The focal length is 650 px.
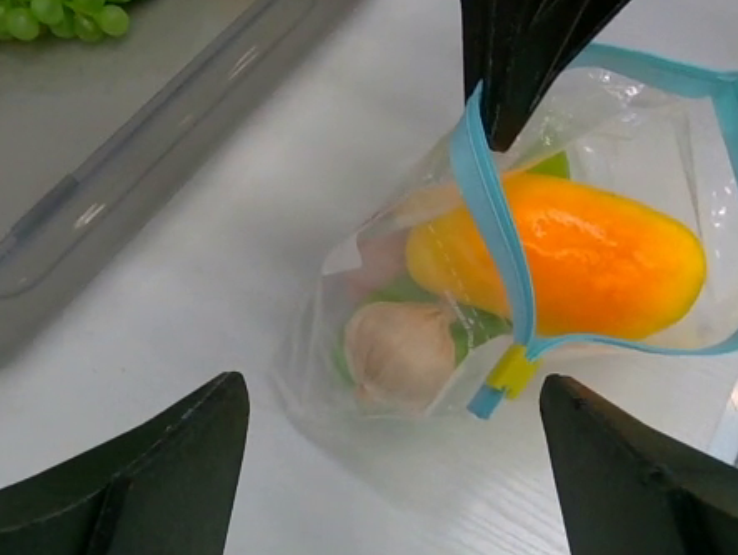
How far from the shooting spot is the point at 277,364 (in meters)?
0.337

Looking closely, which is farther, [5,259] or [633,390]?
[633,390]

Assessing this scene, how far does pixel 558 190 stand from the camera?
253mm

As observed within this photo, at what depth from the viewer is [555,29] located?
18.7 cm

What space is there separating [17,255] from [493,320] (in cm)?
19.9

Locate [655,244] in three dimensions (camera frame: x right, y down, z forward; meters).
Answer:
(0.112, -0.013, 0.247)

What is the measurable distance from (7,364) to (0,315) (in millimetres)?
49

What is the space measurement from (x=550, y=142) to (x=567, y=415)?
0.147 metres

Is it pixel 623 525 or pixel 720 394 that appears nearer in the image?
pixel 623 525

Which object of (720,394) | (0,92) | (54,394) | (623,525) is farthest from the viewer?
(0,92)

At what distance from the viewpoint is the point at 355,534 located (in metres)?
0.295

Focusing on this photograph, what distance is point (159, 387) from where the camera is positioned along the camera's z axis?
336 millimetres

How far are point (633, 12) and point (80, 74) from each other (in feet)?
1.211

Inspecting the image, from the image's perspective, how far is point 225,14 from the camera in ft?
1.502

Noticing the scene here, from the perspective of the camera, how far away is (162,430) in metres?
0.110

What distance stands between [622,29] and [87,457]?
43.5cm

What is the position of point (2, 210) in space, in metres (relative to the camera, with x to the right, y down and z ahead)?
(-0.215, -0.039, 0.395)

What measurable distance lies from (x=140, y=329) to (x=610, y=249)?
0.797ft

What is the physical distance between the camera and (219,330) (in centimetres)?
34.9

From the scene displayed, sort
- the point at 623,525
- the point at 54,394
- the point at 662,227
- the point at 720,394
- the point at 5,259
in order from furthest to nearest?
the point at 54,394 > the point at 720,394 > the point at 5,259 > the point at 662,227 > the point at 623,525

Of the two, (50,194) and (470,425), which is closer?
(50,194)

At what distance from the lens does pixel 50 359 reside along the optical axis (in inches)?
13.71

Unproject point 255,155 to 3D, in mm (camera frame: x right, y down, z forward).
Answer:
(-68, -73, 401)
